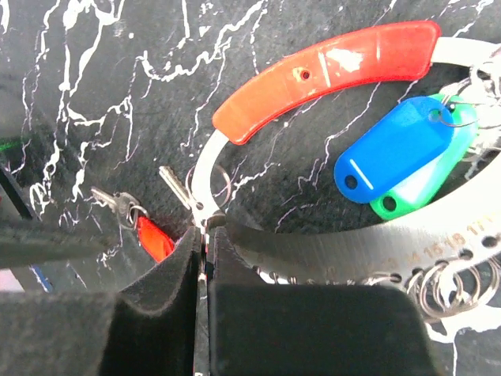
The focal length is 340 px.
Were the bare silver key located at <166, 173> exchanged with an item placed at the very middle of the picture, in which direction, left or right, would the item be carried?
Left.

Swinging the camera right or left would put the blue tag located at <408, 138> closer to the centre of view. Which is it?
Right.

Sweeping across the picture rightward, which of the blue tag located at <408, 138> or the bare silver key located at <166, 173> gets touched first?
The bare silver key.

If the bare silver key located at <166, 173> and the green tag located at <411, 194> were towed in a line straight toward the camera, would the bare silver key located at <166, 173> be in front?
No.

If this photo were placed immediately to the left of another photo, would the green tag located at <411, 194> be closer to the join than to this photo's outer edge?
Yes.

